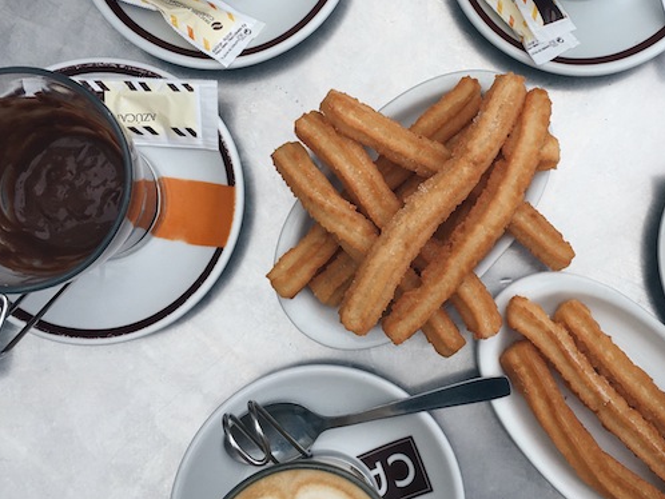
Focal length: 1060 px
1. How wide should I open the fingers to get around the white saucer at (150, 264)? Give it in cm. Roughly is fine. Number only.
14
2. How wide should I open the fingers to get around the pile of churros at (417, 207)? Give it in cm. Roughly is fine. Number only.
15
3. what depth is the white saucer at (150, 264) at
Give it in cm. Roughly is fine. Number only.
53
